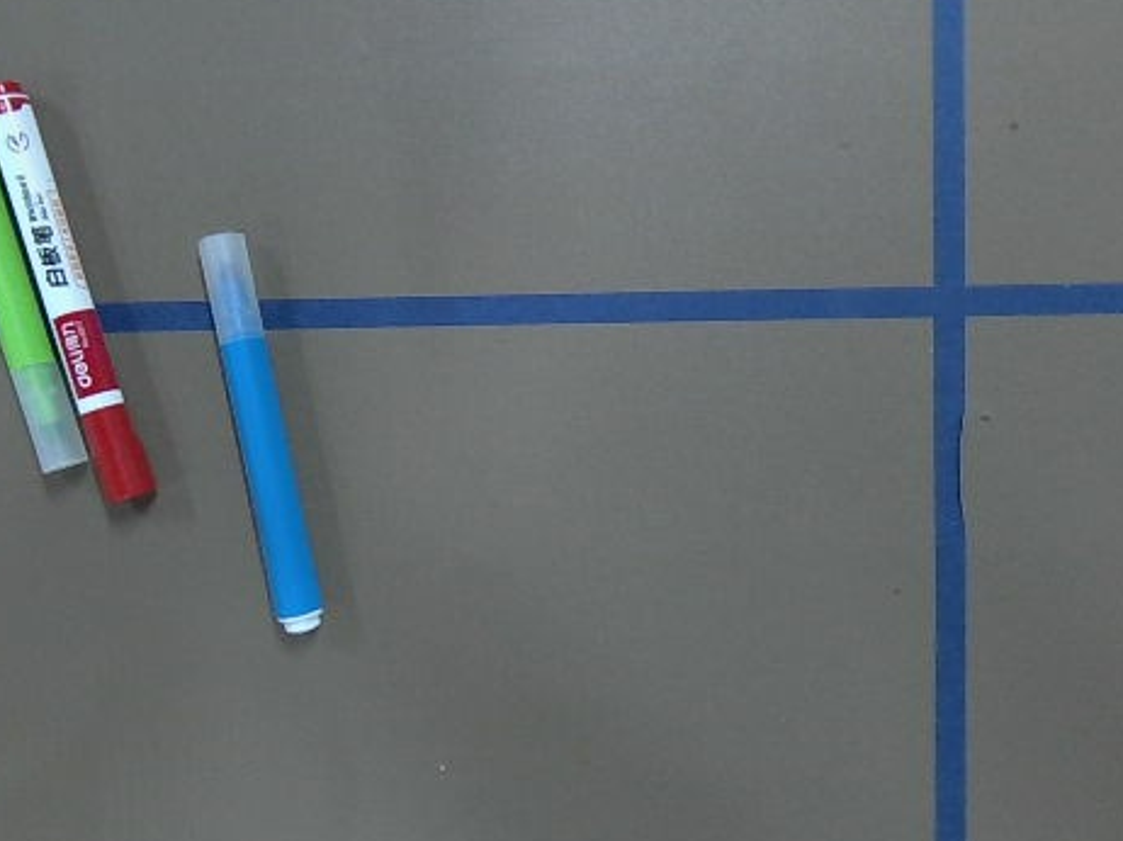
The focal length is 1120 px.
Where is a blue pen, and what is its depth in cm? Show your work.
Position in the image: (227, 271)
Edge pixels: (218, 233), (303, 630)
Span in the image = √((303 - 218)² + (630 - 233)²) = 406 px
Actual span ≈ 13.3 cm
Distance from the camera = focal length × actual span / span in the image = 1120 × 13.3 / 406 = 36.7 cm
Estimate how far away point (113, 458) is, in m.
0.369
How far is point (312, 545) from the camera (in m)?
0.378
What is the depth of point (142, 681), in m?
0.382
